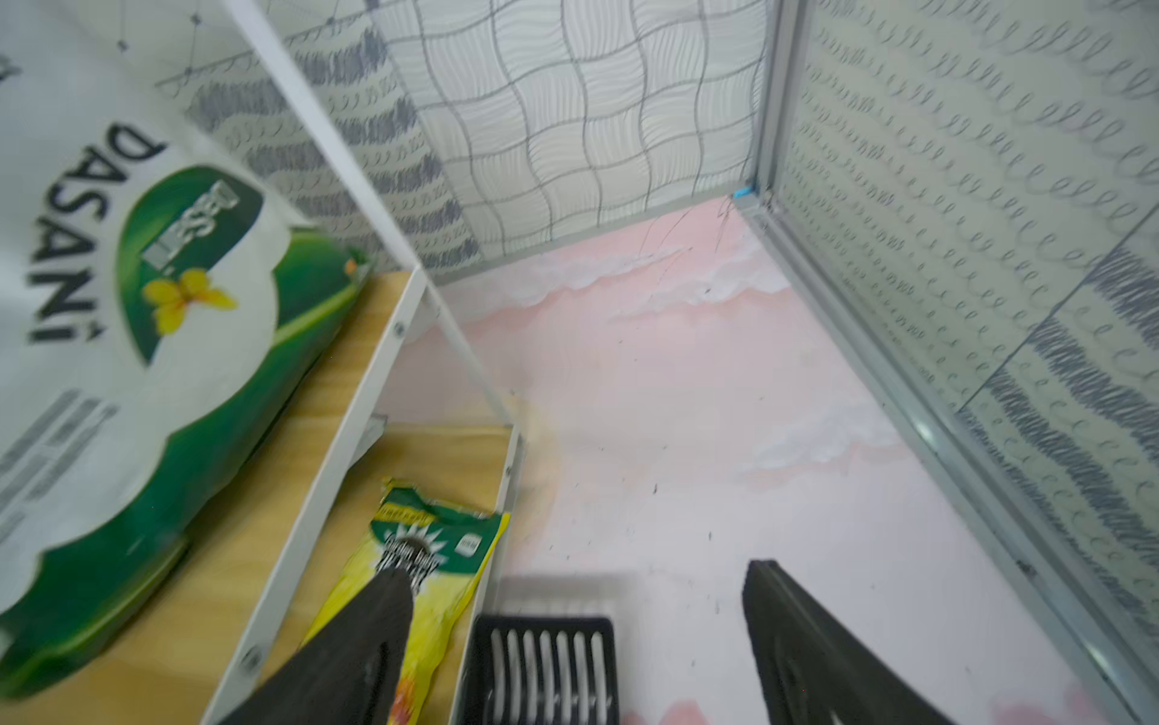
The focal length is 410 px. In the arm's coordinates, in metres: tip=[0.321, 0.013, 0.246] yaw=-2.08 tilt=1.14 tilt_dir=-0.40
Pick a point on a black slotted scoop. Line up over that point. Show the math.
Black slotted scoop: at (541, 666)
Going straight down, the gripper lands at: (653, 658)
Gap right in the image ≈ -0.074 m
Gap up in the image ≈ -0.006 m
Image right, in the arm's axes = (cos(yaw), sin(yaw)) = (cos(-2.08), sin(-2.08)) = (-0.487, -0.873)
Image up, in the arm's axes = (-sin(yaw), cos(yaw)) = (0.873, -0.487)
Move = gap right * image right + gap up * image up = -0.074 * (-0.487, -0.873) + (-0.006) * (0.873, -0.487) = (0.031, 0.068) m
New position = tip + move = (0.321, 0.013) + (0.031, 0.068) = (0.352, 0.081) m
Length of the move = sqrt(0.031^2 + 0.068^2) = 0.075 m
Lined up already (within 0.02 m)? 0.075 >= 0.02, so no
